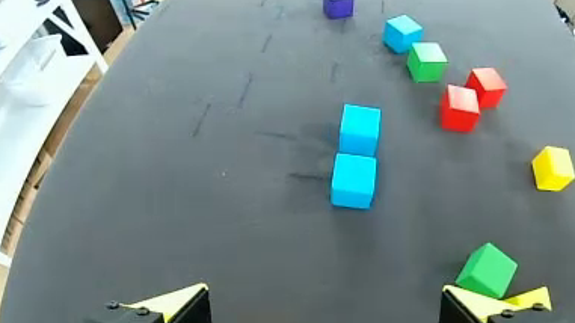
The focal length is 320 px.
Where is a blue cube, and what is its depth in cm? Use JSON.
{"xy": [355, 174], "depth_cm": 22.8}
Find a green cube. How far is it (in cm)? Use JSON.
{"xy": [488, 269], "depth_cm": 19.3}
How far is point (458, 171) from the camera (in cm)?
26.4
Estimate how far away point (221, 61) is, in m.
0.33
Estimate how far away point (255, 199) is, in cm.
25.1
